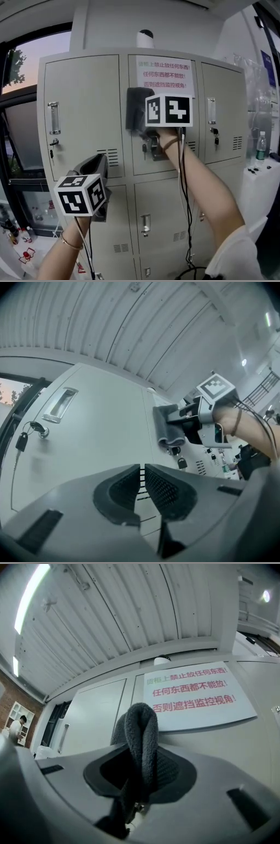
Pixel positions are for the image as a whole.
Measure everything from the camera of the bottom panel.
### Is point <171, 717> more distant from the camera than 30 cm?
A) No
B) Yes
A) No

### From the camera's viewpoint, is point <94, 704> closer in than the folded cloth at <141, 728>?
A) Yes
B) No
B) No

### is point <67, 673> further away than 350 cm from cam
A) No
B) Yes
A) No

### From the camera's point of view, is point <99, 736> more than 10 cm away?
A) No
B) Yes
B) Yes

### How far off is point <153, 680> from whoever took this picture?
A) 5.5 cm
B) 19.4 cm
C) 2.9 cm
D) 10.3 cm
B) 19.4 cm

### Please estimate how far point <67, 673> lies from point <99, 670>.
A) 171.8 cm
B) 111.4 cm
B) 111.4 cm

